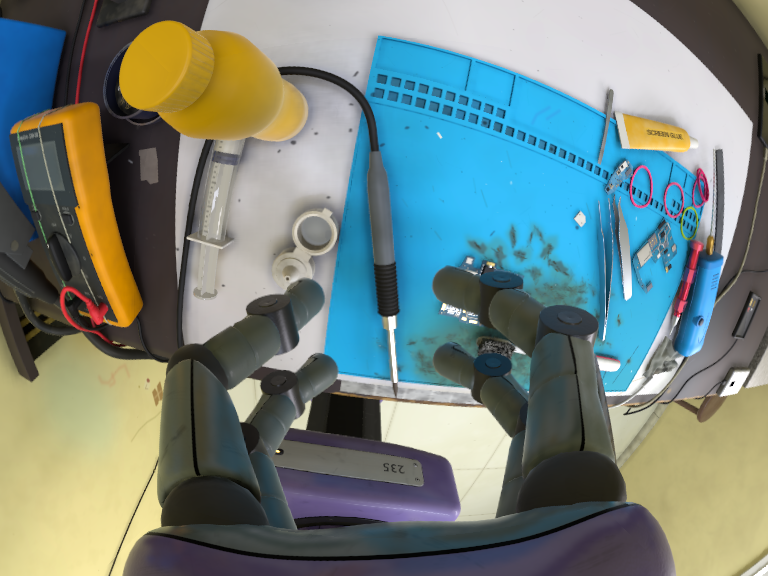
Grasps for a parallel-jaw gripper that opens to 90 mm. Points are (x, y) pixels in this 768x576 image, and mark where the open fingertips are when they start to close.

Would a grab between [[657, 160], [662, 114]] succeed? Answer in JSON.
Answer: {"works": true}

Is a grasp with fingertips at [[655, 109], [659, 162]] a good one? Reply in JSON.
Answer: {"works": true}

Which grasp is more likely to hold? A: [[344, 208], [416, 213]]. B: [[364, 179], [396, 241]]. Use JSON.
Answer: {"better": "A", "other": "too_narrow"}

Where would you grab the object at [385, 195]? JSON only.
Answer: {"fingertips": [[354, 250], [410, 234]]}

